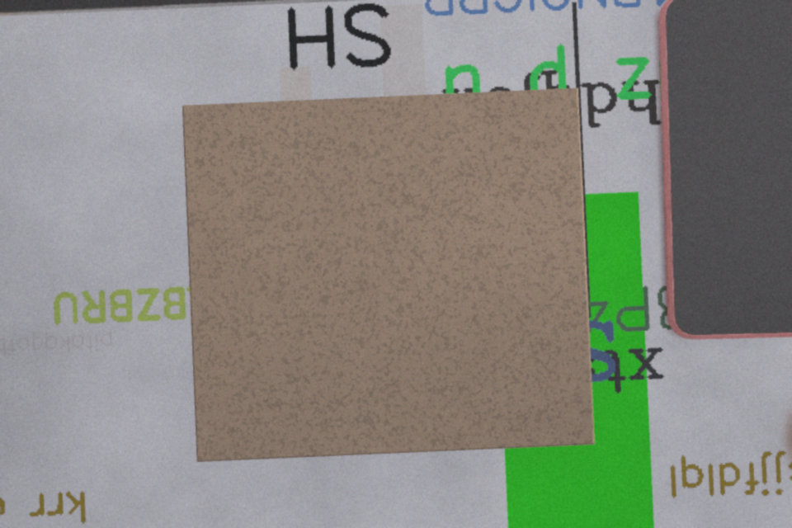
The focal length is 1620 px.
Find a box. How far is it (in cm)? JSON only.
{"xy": [388, 275], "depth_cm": 67.3}
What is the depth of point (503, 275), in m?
0.673
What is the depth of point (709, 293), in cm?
71.5
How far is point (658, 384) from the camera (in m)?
0.722
